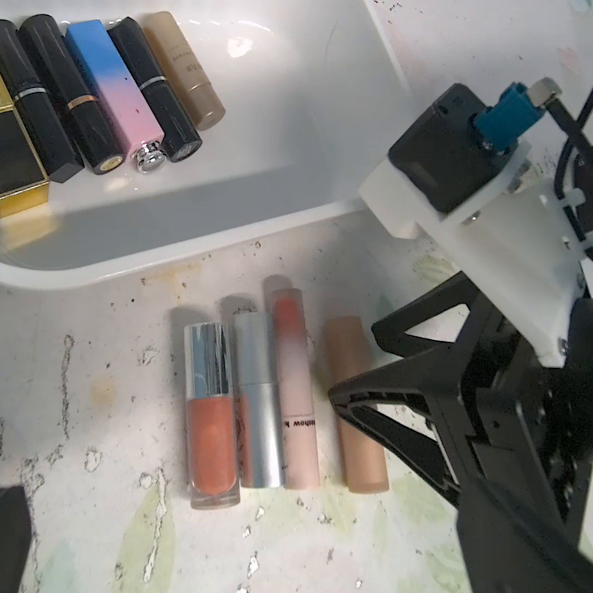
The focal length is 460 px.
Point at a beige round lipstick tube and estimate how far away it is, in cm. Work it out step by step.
Location: (172, 52)
Edge pixels: (151, 15), (214, 124)
Apparent span = sqrt((214 - 151)^2 + (124 - 15)^2) = 126 px
True span: about 7.0 cm
Distance from the camera = focal length * true span / apparent span = 460 * 7.0 / 126 = 25.6 cm
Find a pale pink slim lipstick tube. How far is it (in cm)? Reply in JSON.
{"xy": [287, 301], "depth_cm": 24.7}
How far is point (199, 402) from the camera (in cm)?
21.1
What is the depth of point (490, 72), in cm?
43.0
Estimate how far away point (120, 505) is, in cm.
20.1
